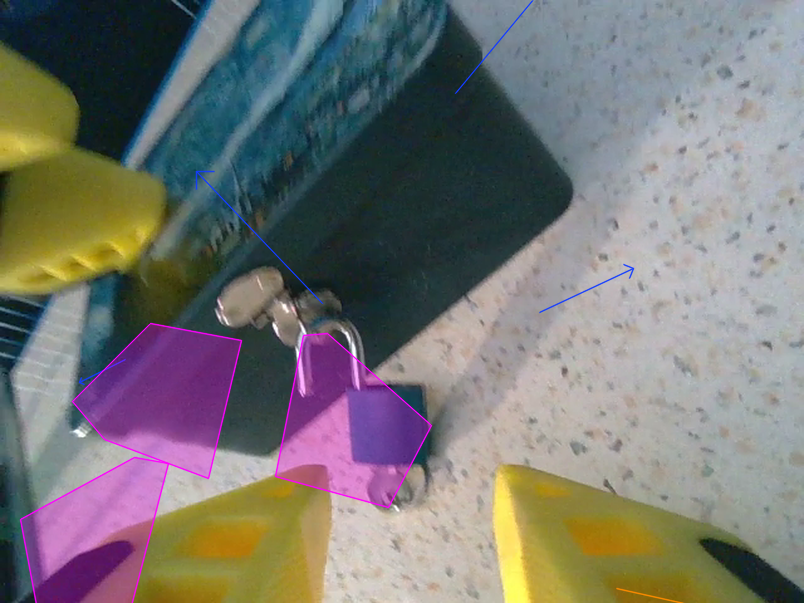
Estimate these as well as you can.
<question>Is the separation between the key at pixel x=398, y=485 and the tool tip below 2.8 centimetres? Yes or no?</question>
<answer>No.</answer>
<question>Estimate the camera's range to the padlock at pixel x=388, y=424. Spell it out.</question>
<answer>Fourteen centimetres.</answer>
